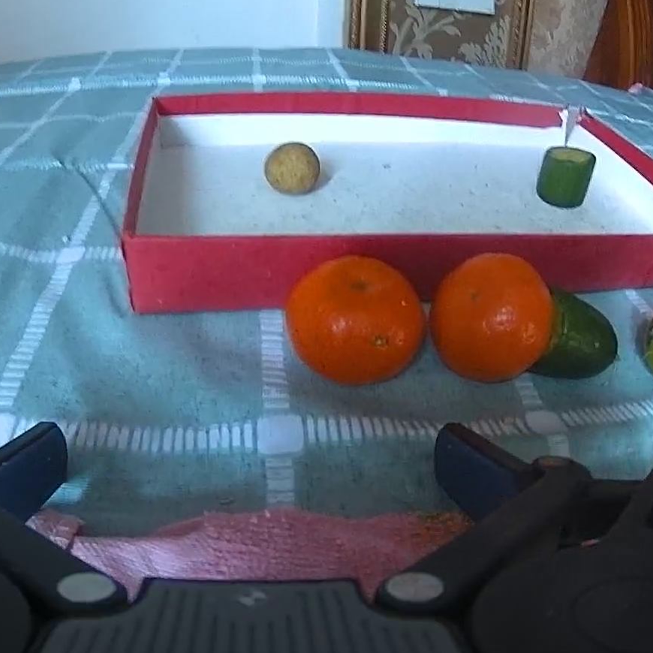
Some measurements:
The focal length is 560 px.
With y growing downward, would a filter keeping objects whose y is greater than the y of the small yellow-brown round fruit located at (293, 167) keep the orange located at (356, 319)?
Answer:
Yes
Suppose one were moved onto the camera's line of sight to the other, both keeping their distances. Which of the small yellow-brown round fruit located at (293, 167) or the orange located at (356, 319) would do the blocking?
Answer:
The orange
